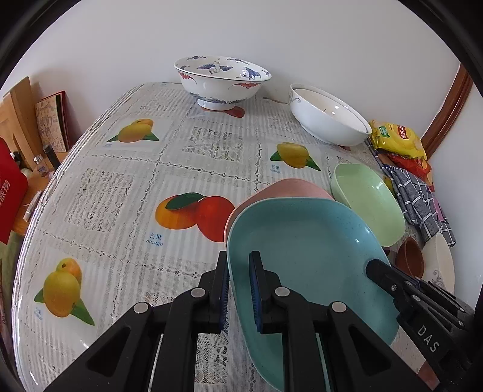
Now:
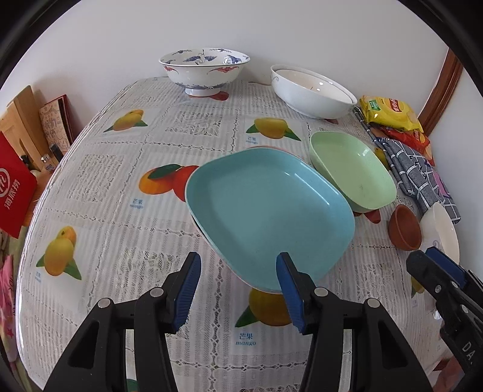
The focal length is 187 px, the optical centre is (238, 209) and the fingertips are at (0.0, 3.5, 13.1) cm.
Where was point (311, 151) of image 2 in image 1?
[334, 185]
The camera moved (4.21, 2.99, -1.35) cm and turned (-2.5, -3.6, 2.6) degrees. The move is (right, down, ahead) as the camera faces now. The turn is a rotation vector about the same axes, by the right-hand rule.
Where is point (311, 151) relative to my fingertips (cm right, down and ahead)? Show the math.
Match in image 1: (334, 185)
Lens distortion: too large to triangulate
Depth by eye ≈ 21.5 cm
Right of the camera ≈ 9.2 cm
Down from the camera ≈ -7.3 cm
Offset = (right, down, depth) - fingertips = (9.2, -7.3, 21.5) - (0.0, 3.5, 13.1) = (9.2, -10.8, 8.4) cm
Between the fingers? no
